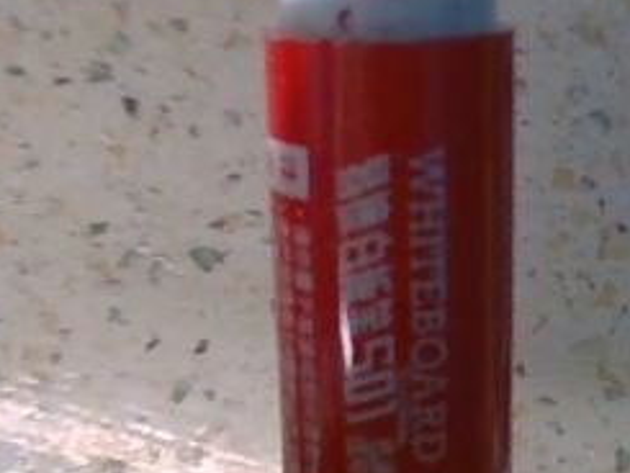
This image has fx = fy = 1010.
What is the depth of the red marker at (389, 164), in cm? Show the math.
True size ≈ 1.4 cm
Edges: (271, 164), (510, 164)
Size in pixels = 510 - 271 = 239 px
Distance = focal length * true size / size in pixels = 1010 * 1.4 / 239 = 5.9 cm
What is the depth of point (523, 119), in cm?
11.8
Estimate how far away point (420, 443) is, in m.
0.058
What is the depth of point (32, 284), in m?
0.132
